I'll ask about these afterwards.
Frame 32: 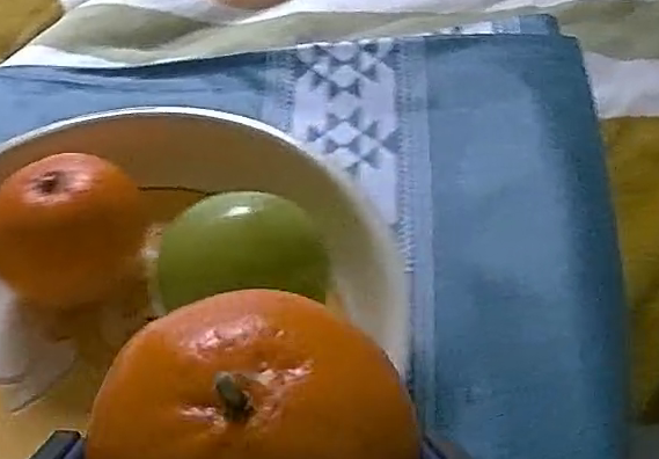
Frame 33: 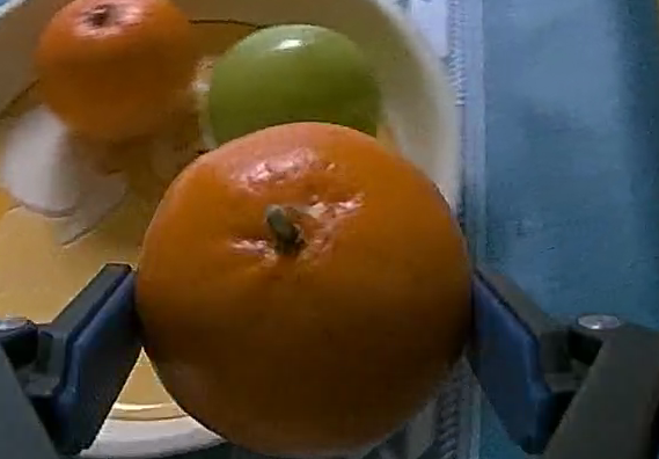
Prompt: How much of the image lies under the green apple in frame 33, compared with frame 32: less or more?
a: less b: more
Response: b

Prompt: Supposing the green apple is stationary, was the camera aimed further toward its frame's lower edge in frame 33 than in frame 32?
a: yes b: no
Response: a

